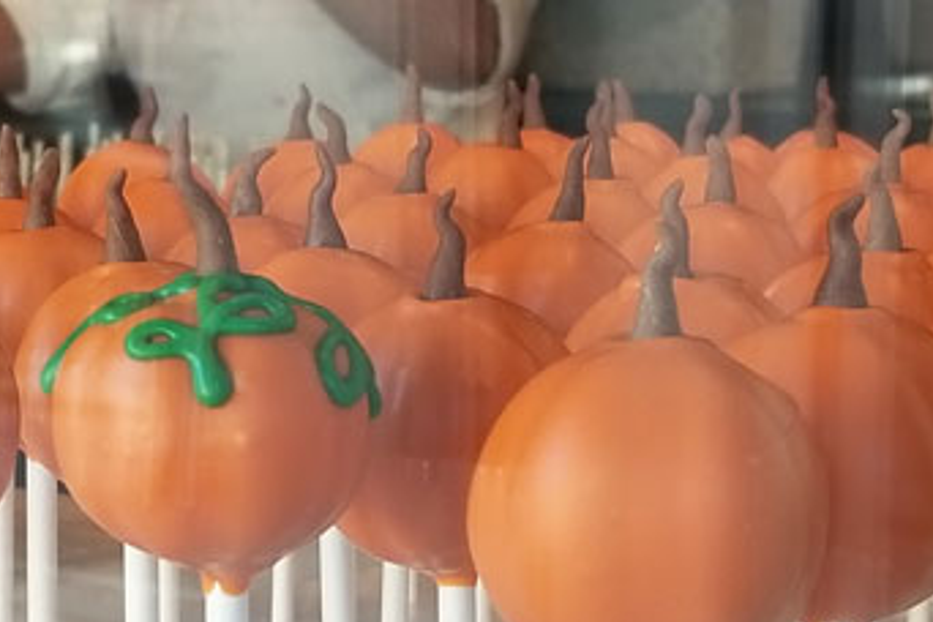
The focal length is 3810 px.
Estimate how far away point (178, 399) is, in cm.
53.3
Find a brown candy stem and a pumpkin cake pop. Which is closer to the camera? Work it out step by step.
Brown candy stem: pixel (200, 205), depth ~ 55.2 cm
Pumpkin cake pop: pixel (650, 508), depth ~ 49.4 cm
Compare the depths: 49.4 < 55.2
Closer: pumpkin cake pop
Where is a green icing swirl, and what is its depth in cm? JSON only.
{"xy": [230, 323], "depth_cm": 53.4}
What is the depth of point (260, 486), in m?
0.536
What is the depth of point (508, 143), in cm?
53.2
